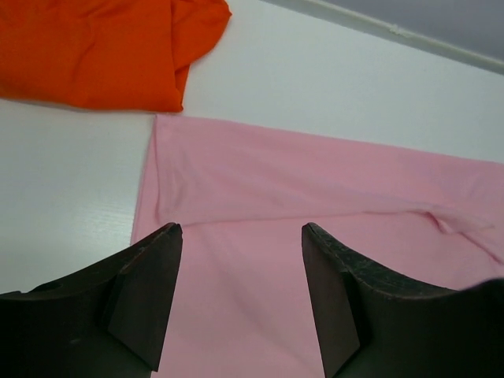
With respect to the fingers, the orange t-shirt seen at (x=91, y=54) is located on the left.
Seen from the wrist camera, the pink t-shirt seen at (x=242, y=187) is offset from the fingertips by 0.3 inches to the left.
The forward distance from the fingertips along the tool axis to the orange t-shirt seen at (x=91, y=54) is 10.3 inches.
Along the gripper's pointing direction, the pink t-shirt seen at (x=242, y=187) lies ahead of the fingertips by 6.6 inches.
